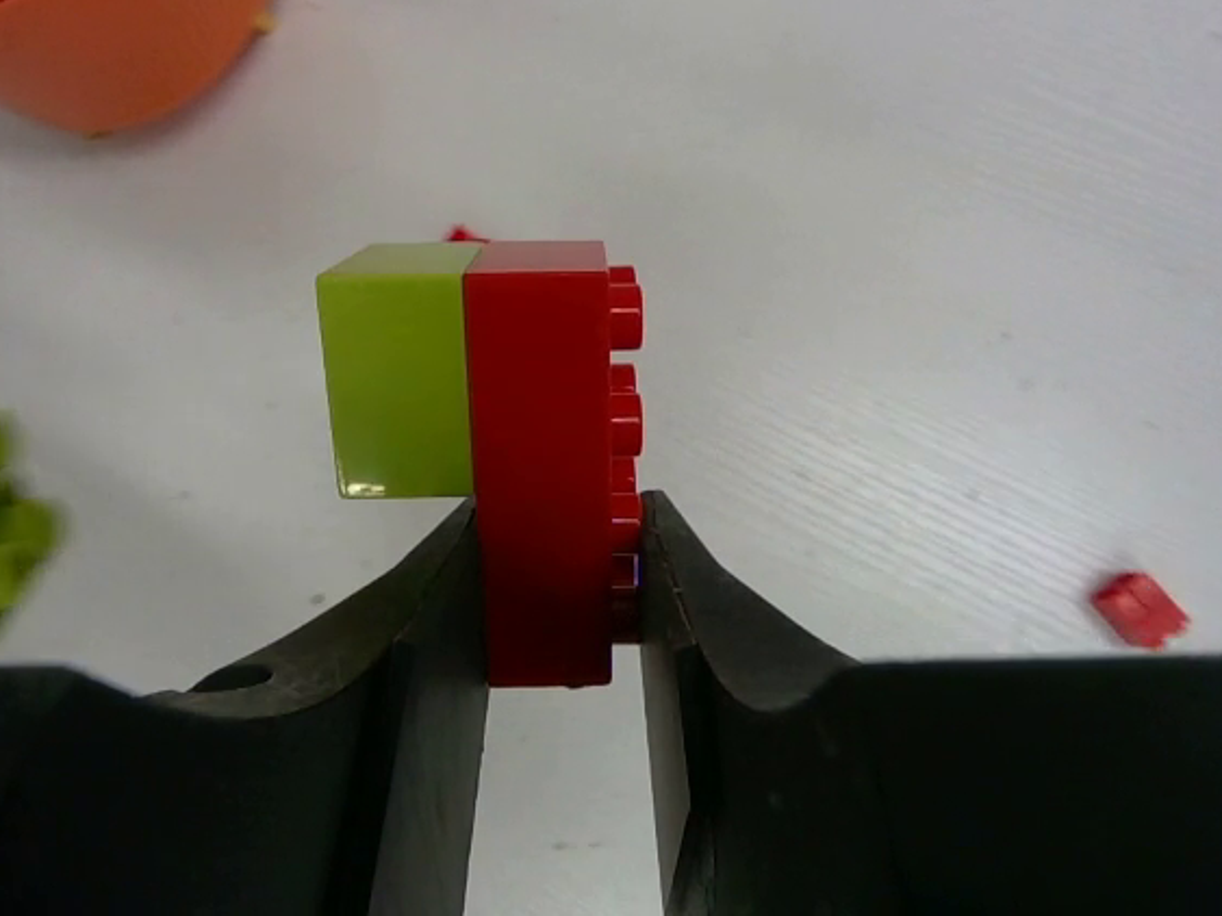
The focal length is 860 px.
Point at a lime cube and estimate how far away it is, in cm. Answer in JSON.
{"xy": [400, 372], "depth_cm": 11.5}
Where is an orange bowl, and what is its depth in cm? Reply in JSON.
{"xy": [139, 27], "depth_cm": 30.5}
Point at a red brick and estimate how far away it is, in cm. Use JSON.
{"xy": [541, 439], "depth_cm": 11.9}
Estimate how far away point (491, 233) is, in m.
0.340
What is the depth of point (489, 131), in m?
0.349
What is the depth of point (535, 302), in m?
0.113
